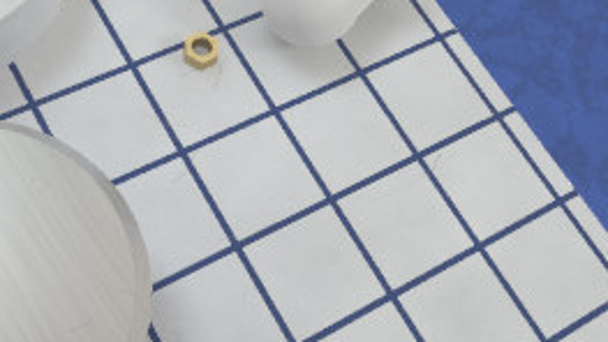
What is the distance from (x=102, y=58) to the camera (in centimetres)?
25.3

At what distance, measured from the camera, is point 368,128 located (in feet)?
0.868

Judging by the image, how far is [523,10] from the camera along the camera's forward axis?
1394 mm

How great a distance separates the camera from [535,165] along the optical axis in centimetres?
27.3

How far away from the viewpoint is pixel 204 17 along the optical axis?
0.267 metres

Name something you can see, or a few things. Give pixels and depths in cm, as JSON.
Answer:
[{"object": "nut", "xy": [206, 45], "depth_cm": 26.1}]

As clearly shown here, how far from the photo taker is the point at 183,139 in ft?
0.816
